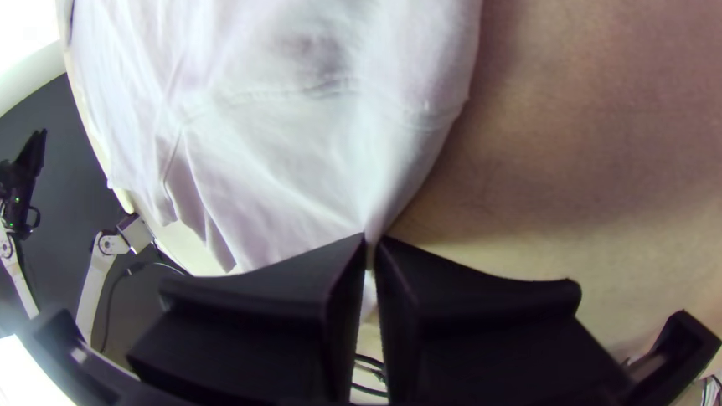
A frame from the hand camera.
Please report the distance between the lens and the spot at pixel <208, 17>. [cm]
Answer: 8.1 centimetres
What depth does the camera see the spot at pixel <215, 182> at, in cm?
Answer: 14.3 centimetres
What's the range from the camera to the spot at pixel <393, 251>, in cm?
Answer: 8.0 centimetres
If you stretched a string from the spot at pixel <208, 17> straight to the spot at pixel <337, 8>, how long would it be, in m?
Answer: 0.061 metres
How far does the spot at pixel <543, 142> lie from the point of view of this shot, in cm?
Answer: 6.2 centimetres
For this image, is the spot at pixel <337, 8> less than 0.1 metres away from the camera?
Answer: Yep
